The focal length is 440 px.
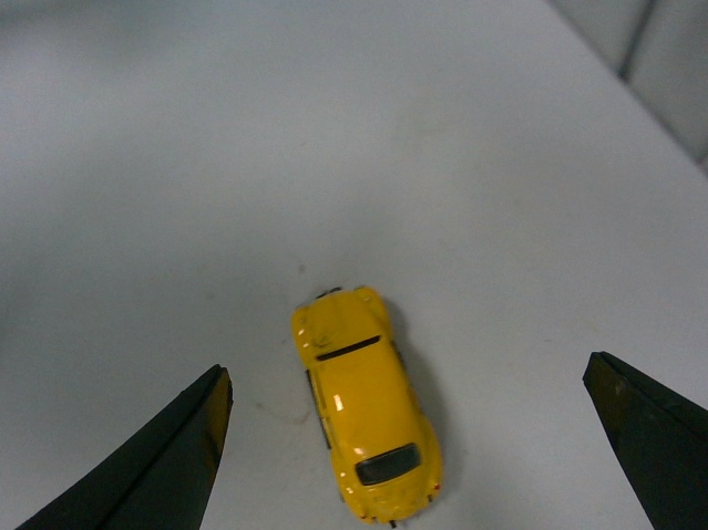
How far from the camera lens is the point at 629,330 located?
0.764ft

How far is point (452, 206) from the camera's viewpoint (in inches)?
10.86

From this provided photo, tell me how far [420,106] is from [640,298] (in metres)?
0.191

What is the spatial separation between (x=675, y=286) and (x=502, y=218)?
10.1 cm

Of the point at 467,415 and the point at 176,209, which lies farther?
the point at 176,209

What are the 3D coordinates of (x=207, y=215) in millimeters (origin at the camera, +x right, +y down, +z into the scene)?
(-92, -32, 279)

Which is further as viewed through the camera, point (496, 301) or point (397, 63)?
point (397, 63)

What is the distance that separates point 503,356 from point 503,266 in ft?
0.179

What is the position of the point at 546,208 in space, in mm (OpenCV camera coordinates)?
(120, -35, 273)

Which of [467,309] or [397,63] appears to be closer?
[467,309]

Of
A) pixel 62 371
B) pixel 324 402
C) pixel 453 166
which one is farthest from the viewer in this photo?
pixel 453 166

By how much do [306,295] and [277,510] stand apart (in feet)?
0.352

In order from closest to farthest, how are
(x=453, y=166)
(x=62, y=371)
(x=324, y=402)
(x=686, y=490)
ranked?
(x=686, y=490), (x=324, y=402), (x=62, y=371), (x=453, y=166)

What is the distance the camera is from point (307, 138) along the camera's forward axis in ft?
1.016

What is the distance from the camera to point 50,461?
0.213 meters

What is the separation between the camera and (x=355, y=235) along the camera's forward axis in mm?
268

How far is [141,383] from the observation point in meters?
0.228

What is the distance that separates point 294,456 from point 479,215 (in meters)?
0.173

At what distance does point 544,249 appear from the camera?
0.848ft

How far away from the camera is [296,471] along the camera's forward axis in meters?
0.203

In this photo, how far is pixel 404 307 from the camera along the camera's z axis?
24.3 cm

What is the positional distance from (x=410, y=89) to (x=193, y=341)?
0.776ft

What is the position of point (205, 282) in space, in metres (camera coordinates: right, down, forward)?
(-0.086, 0.010, 0.255)
